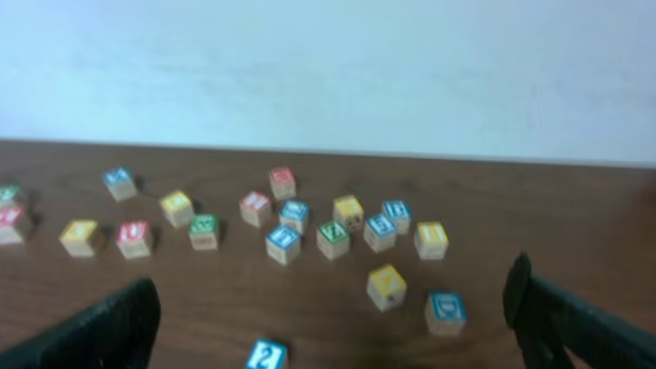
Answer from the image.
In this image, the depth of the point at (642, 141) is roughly 0.57 metres.
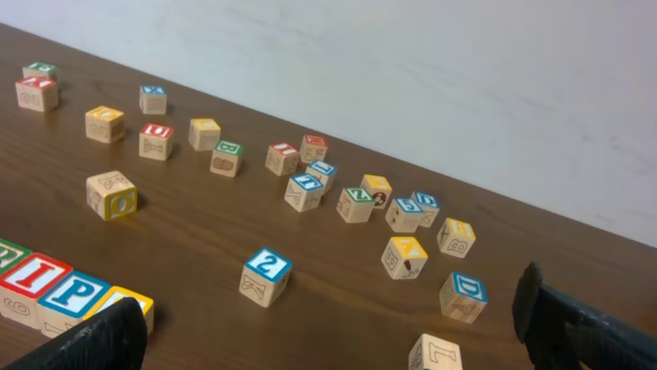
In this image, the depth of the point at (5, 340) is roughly 0.22 metres.
